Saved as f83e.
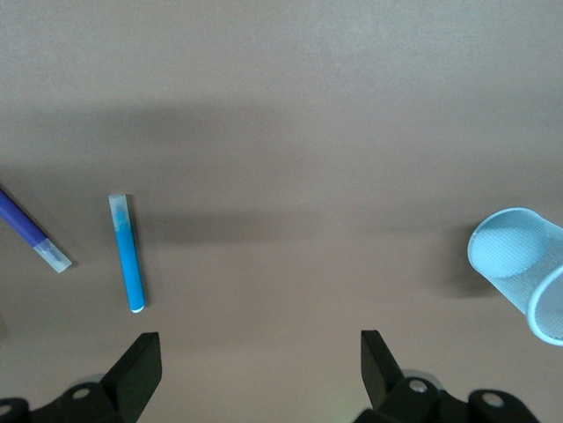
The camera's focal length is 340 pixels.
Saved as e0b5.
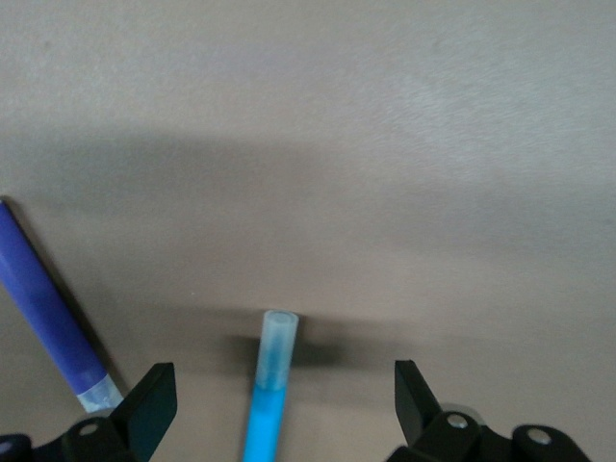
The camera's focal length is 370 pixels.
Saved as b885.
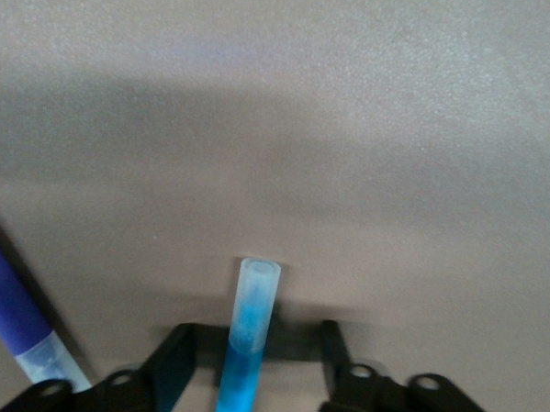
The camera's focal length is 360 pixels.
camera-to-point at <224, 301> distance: 0.147 metres.
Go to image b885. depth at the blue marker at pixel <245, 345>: 0.141 metres.
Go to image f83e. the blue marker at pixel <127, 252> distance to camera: 0.339 metres.
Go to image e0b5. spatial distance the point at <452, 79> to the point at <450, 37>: 0.016 metres.
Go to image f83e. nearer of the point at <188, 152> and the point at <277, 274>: The point at <188, 152>.
